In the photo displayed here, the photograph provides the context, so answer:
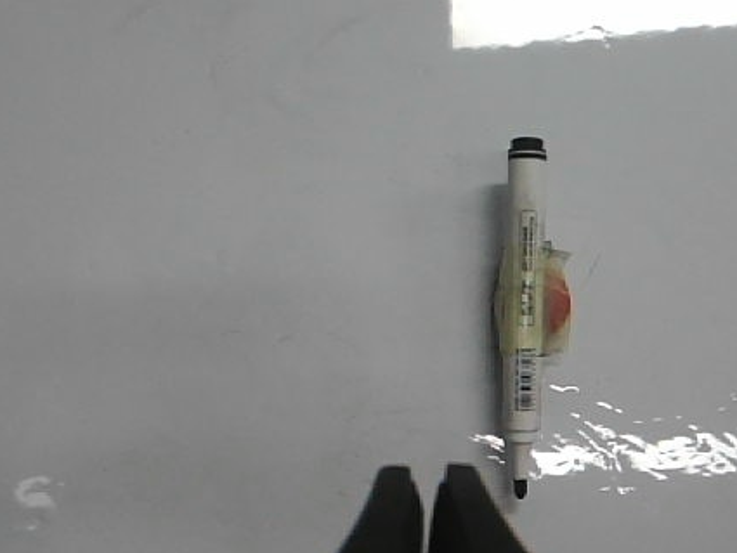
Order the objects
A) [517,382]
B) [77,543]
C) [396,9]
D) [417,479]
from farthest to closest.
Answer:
[396,9] → [77,543] → [517,382] → [417,479]

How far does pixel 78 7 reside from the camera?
0.37 meters

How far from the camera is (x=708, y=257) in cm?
34.4

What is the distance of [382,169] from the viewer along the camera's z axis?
0.36 metres

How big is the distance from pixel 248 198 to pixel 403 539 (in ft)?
0.91

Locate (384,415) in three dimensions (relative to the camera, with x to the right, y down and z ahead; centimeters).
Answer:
(0.6, 5.6, 34.2)

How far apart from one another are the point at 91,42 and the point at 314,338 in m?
0.16

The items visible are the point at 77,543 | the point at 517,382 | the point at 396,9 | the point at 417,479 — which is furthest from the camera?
the point at 396,9

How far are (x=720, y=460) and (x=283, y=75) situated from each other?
238mm

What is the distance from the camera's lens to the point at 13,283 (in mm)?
357

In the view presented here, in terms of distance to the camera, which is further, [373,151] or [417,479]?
[373,151]

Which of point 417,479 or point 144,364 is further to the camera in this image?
point 144,364

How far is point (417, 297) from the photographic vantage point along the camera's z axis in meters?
0.35

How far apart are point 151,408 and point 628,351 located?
193mm

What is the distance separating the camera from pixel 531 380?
320 mm

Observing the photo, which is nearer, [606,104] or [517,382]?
[517,382]

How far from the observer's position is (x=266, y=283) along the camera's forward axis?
35.2 centimetres

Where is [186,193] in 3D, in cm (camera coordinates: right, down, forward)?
(-7.5, -3.4, 35.9)

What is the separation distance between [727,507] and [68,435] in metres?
0.26

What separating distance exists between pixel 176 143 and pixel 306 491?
0.15 metres

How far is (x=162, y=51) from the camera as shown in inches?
14.49

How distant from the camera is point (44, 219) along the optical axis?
0.36m

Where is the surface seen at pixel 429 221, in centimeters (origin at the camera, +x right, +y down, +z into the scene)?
(2.5, -2.3, 35.2)
